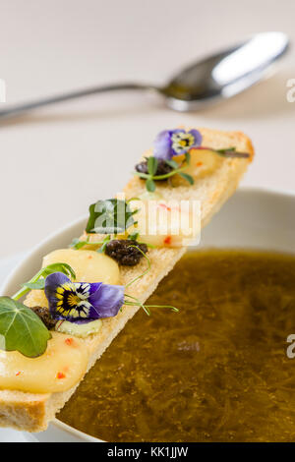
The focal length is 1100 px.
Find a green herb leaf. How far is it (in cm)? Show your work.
Pixel: (42, 276)
Endpoints: (12, 297), (69, 265)
Span in pixels = sqrt((69 - 12)^2 + (297 - 265)^2) = 65 px
Actual span ≈ 1.8 cm
Distance = focal length * actual span / span in pixels = 1100 * 1.8 / 65 = 30.5 cm
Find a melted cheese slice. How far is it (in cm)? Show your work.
Pixel: (81, 268)
Endpoints: (28, 295), (113, 259)
Span in pixels = sqrt((113 - 28)^2 + (295 - 259)^2) = 92 px
Actual span ≈ 2.6 cm
Distance = focal length * actual span / span in pixels = 1100 * 2.6 / 92 = 31.1 cm
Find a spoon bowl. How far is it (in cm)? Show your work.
Pixel: (225, 73)
Endpoints: (167, 102), (288, 40)
Span in pixels = sqrt((288 - 167)^2 + (102 - 40)^2) = 136 px
Actual span ≈ 6.7 cm
Distance = focal length * actual span / span in pixels = 1100 * 6.7 / 136 = 54.2 cm
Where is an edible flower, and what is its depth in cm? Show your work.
Pixel: (82, 299)
Endpoints: (45, 294), (123, 303)
Span in pixels = sqrt((123 - 45)^2 + (303 - 294)^2) = 79 px
Actual span ≈ 2.1 cm
Distance = focal length * actual span / span in pixels = 1100 * 2.1 / 79 = 29.2 cm
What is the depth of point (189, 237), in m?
0.334
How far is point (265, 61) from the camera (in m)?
0.547
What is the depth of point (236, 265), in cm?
40.0
